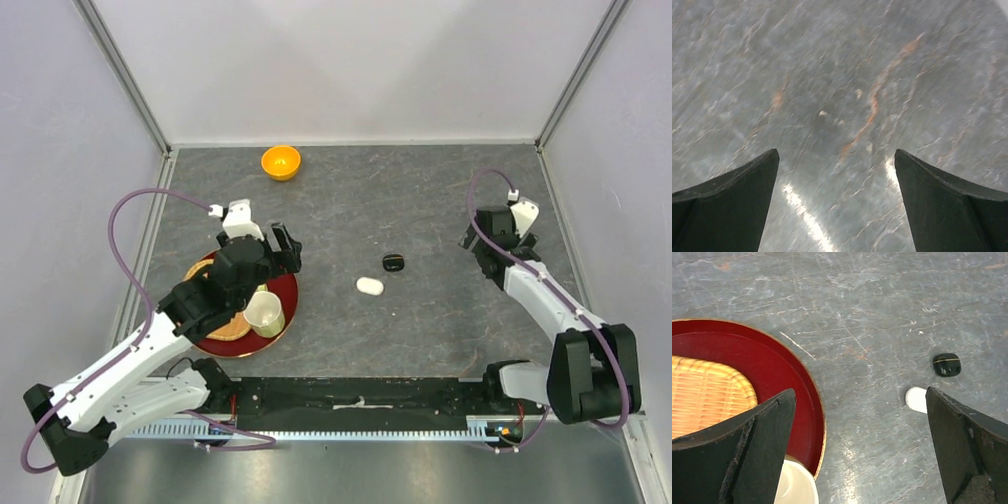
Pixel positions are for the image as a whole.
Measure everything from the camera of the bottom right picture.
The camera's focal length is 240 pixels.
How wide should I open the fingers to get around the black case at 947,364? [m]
Something like 0.053 m.
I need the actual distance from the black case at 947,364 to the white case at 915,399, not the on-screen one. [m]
0.095 m or so.
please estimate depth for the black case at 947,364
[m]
The black case at 947,364 sits about 0.434 m away.
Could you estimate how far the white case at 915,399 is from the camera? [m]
Close to 0.396 m.
